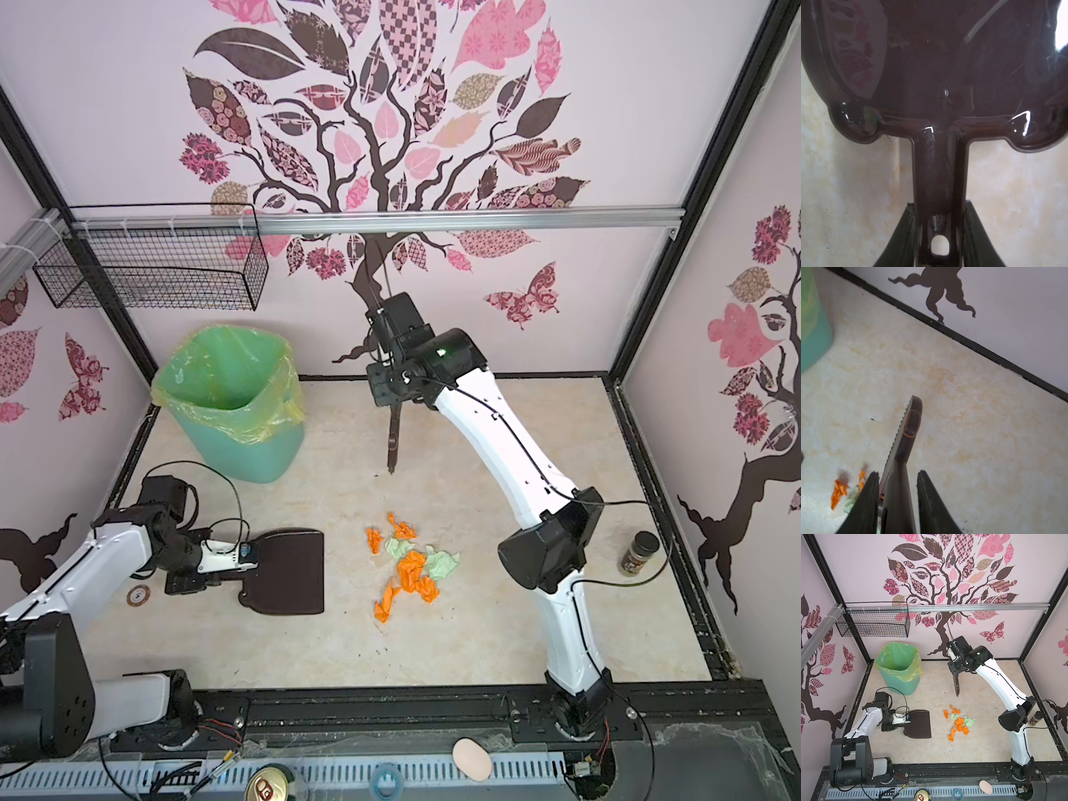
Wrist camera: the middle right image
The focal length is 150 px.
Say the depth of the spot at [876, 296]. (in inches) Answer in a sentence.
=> The z-distance from the camera to the spot at [876, 296] is 15.6 inches.
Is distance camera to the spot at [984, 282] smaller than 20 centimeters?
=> No.
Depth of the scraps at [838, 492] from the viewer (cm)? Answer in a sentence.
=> The scraps at [838, 492] has a depth from the camera of 28.8 centimeters.
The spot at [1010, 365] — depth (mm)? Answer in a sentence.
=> The z-distance from the camera to the spot at [1010, 365] is 524 millimeters.
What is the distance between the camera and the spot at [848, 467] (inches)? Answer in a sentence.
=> Measured from the camera, the spot at [848, 467] is 12.1 inches away.
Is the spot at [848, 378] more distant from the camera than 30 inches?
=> No.
